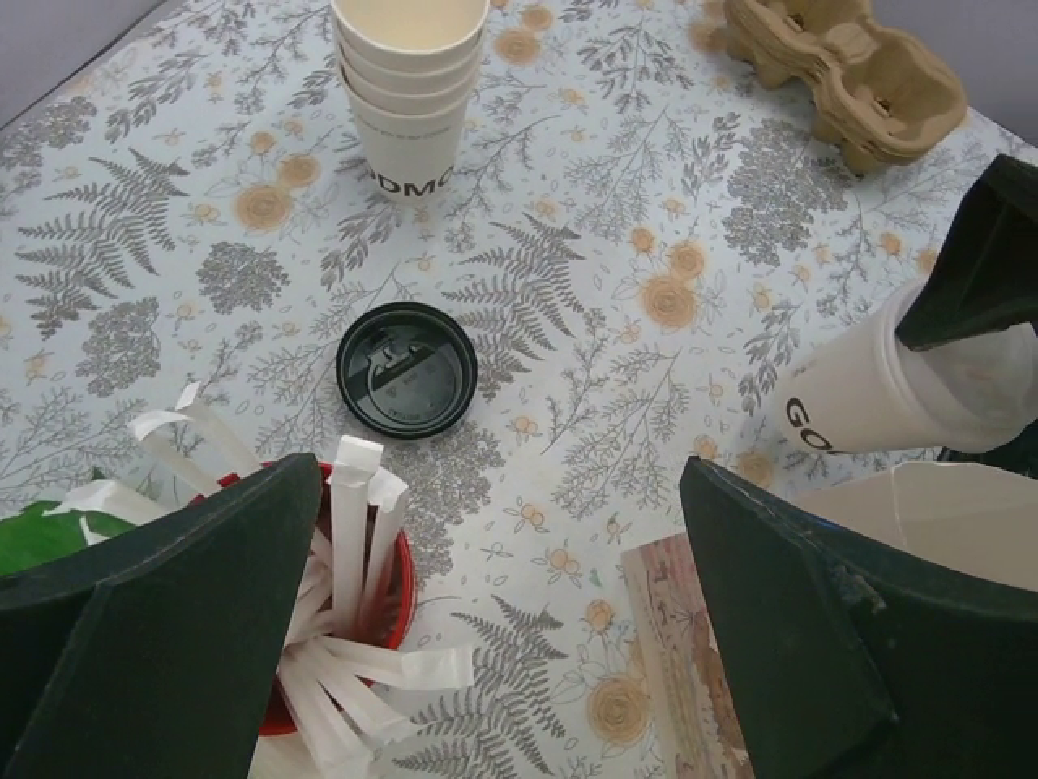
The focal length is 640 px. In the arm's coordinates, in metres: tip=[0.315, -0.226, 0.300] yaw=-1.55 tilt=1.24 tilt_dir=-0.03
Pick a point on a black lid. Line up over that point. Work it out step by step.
Black lid: pixel (406, 361)
Going straight down, the gripper lands at: (446, 575)
Error right in the image ≈ -0.033 m
Error up in the image ≈ 0.138 m
Image right, in the arm's axes = (cos(yaw), sin(yaw)) = (cos(-1.55), sin(-1.55)) = (0.021, -1.000)
Image up, in the arm's axes = (-sin(yaw), cos(yaw)) = (1.000, 0.021)
Move = error right * image right + error up * image up = -0.033 * (0.021, -1.000) + 0.138 * (1.000, 0.021) = (0.137, 0.036) m
Goal = tip + move = (0.315, -0.226) + (0.137, 0.036) = (0.452, -0.190) m
Distance to move = sqrt(0.137^2 + 0.036^2) = 0.142 m
Lined up already (within 0.02 m)? 0.142 >= 0.02, so no
